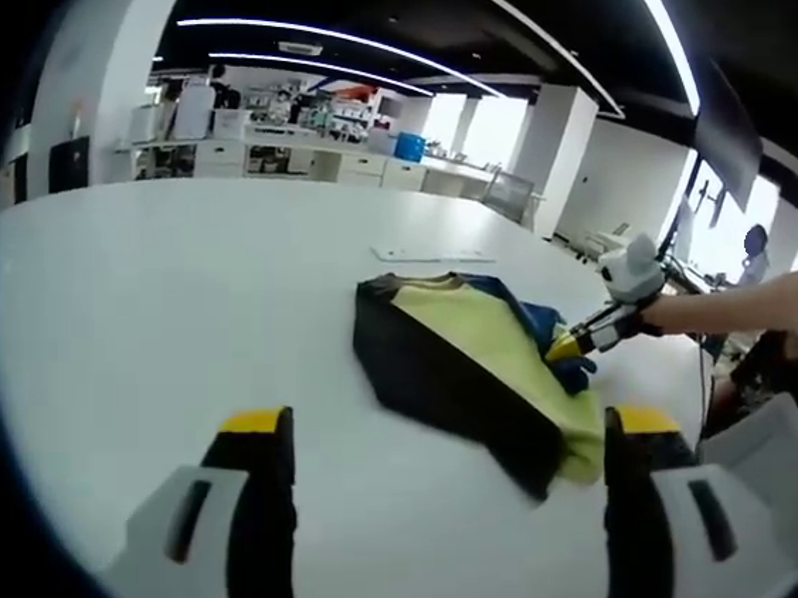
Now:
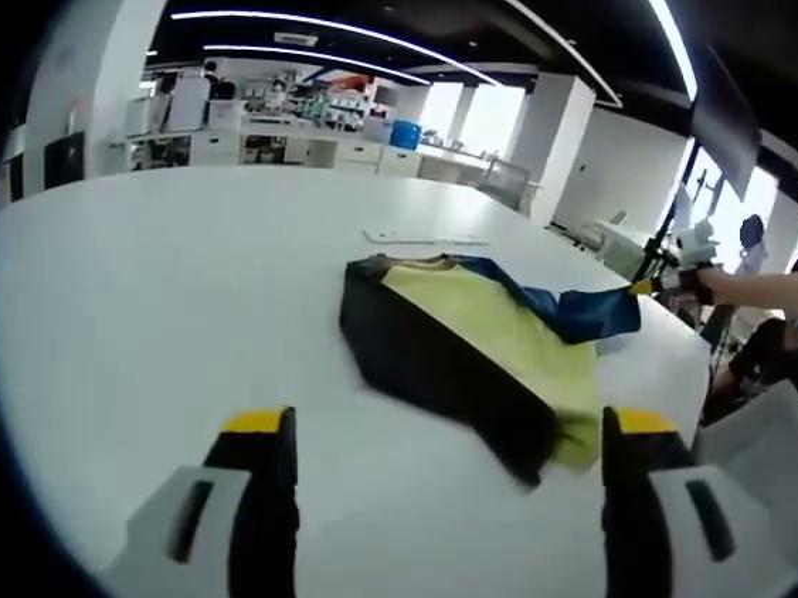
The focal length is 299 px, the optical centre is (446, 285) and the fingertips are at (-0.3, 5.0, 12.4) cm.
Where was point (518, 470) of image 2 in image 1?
[526, 485]
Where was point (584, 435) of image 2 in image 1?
[589, 453]
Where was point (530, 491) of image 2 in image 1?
[538, 505]
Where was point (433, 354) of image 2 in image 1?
[443, 375]
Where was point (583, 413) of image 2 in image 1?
[587, 431]
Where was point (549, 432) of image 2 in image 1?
[556, 450]
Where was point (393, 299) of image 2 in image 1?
[402, 319]
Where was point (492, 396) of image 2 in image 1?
[501, 415]
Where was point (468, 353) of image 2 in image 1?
[475, 371]
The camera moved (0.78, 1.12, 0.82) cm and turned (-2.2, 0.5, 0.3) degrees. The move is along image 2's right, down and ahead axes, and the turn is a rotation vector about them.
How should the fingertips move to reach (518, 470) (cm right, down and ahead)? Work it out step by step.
In image 1: (526, 485)
Lens distortion: too large to triangulate
Depth by eye ≈ 20.6 cm
Right of the camera ≈ 5.9 cm
Down from the camera ≈ 15.2 cm
Offset = (right, down, depth) - fingertips = (5.9, 15.2, 20.6) - (-0.3, 5.0, 12.4) = (6.2, 10.2, 8.2) cm
Between the fingers? no
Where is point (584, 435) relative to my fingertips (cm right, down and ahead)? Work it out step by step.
In image 1: (589, 453)
Lens distortion: too large to triangulate
Depth by eye ≈ 21.6 cm
Right of the camera ≈ 12.0 cm
Down from the camera ≈ 13.1 cm
Offset = (right, down, depth) - fingertips = (12.0, 13.1, 21.6) - (-0.3, 5.0, 12.4) = (12.3, 8.1, 9.2) cm
Between the fingers? no
